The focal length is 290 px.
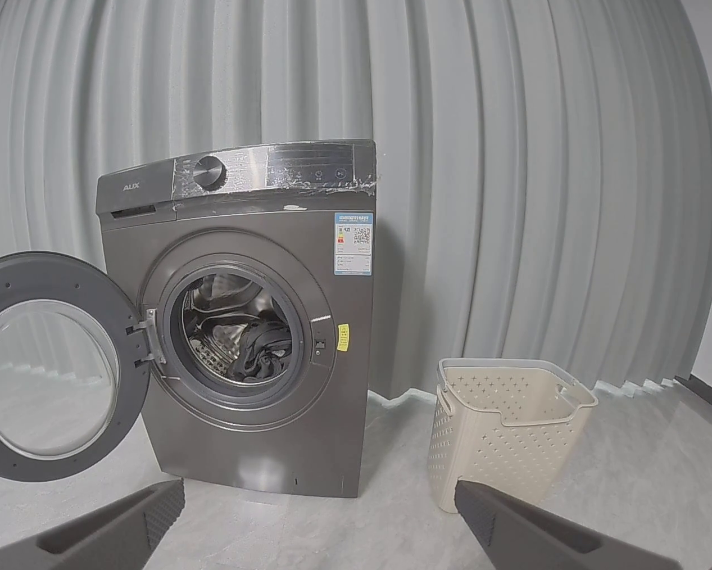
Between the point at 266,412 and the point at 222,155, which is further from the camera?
the point at 266,412

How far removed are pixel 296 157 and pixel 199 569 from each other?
878 millimetres

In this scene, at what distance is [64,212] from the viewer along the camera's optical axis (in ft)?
3.155

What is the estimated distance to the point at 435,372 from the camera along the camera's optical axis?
47.33 inches

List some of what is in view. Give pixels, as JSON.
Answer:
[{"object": "basket", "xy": [505, 423]}]

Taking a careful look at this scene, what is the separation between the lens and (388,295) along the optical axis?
3.639ft

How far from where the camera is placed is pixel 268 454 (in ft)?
2.011

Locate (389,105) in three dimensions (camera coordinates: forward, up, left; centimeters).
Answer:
(98.2, 63.4, -13.1)

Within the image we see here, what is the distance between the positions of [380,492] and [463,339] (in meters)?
0.695

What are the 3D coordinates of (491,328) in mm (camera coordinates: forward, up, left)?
(1158, -164, -559)

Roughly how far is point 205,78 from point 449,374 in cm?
133.6

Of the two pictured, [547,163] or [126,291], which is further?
[547,163]

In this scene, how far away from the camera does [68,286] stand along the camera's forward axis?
0.380 metres

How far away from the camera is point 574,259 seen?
3.647 feet

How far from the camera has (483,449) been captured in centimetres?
56.7

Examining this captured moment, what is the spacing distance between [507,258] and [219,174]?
104.1cm

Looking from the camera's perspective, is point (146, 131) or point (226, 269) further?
point (146, 131)

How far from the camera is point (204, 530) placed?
1.621ft
